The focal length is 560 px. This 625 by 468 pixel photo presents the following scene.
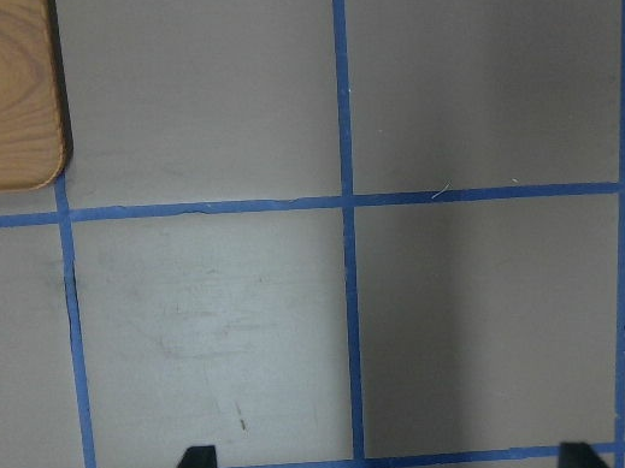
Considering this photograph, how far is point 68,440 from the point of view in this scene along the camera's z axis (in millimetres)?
504

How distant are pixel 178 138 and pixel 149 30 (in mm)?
90

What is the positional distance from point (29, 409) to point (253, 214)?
10.44 inches

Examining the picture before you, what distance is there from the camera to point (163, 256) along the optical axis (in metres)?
0.490

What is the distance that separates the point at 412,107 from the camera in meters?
0.476

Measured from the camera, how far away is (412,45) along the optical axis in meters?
0.472

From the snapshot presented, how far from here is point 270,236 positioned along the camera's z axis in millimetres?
487

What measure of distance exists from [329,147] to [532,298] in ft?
0.736

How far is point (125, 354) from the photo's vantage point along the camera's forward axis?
0.497 meters

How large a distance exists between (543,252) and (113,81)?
0.395 meters

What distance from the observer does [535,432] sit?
0.496 meters

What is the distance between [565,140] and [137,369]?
424mm

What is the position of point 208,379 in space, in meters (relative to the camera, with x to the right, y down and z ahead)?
(-0.092, 0.130, 0.498)

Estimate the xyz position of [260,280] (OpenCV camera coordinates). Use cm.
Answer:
(-4.5, 4.1, 49.0)

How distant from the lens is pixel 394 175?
481 mm

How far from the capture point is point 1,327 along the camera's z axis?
497mm

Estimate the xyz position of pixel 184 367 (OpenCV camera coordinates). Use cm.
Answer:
(-11.3, 11.9, 49.7)

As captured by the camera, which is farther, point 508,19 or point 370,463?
point 370,463

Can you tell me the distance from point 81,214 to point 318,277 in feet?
0.687
